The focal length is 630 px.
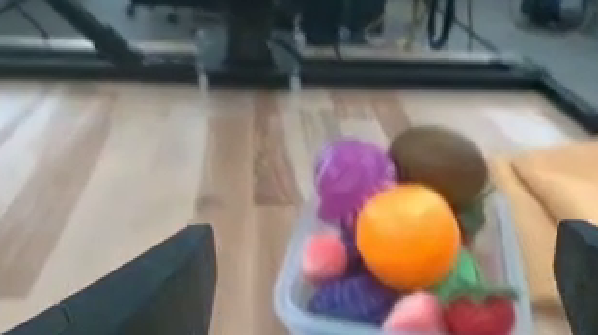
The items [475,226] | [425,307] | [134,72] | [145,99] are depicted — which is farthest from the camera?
[134,72]

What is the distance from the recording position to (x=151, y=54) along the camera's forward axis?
2.530ft

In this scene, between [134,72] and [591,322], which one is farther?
[134,72]

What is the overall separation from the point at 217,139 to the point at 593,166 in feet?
1.09

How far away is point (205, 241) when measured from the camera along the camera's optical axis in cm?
10.1

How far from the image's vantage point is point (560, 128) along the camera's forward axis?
0.67 metres

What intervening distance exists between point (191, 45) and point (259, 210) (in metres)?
0.43

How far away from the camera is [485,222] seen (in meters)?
0.38

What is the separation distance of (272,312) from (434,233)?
0.12m

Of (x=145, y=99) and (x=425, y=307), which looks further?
(x=145, y=99)

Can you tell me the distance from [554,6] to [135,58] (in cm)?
479.5

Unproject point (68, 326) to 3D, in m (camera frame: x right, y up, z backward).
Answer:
(-0.025, -0.017, -0.071)

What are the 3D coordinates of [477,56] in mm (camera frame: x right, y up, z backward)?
(246, 153, -845)

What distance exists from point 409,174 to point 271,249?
11.8cm

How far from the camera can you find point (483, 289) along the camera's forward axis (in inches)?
11.22

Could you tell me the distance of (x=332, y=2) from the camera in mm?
1159

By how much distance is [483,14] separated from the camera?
510.7cm

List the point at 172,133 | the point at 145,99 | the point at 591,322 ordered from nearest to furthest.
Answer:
the point at 591,322 → the point at 172,133 → the point at 145,99

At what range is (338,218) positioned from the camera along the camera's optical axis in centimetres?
35.8

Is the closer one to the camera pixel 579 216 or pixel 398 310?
pixel 398 310

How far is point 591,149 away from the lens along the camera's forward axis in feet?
1.65

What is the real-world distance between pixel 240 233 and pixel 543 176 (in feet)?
0.79

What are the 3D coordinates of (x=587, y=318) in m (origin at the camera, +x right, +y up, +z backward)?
(0.044, -0.023, -0.094)
